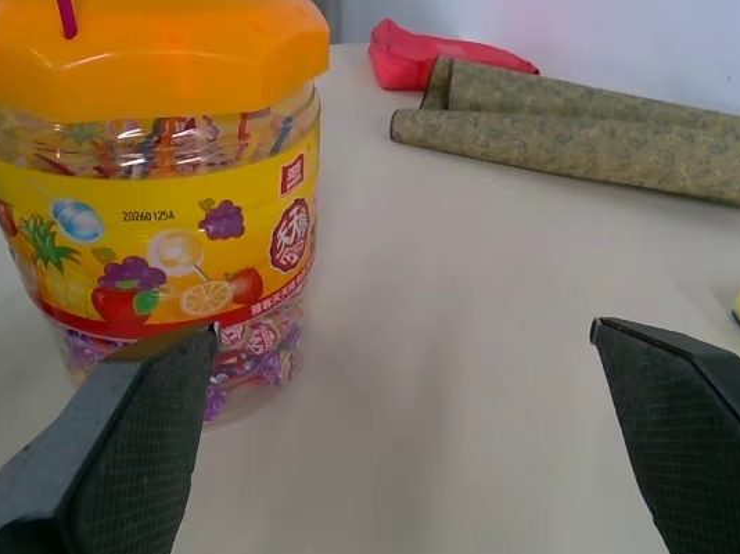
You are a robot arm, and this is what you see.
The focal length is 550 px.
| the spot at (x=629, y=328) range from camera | 0.09 m |
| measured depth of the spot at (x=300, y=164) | 0.21 m |
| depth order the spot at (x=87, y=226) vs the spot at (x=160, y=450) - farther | The spot at (x=87, y=226) |
